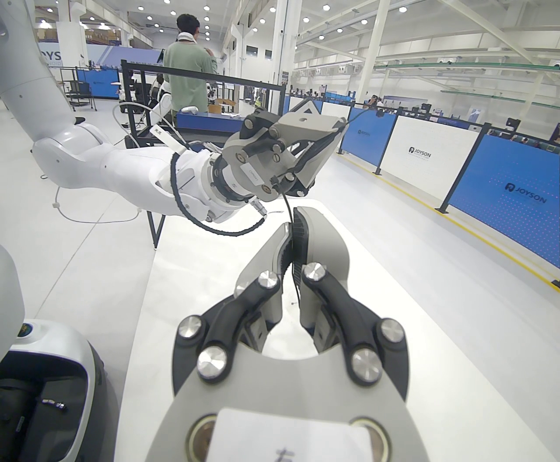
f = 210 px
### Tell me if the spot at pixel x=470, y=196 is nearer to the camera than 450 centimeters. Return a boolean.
True

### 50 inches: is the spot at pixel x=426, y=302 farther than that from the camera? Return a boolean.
True

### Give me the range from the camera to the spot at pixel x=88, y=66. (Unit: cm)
484.2 centimeters

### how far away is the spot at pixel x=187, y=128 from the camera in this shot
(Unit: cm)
149.1 centimeters

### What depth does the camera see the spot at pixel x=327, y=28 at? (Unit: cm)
548.9 centimeters

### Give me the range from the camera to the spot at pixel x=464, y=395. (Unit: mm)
337 millimeters

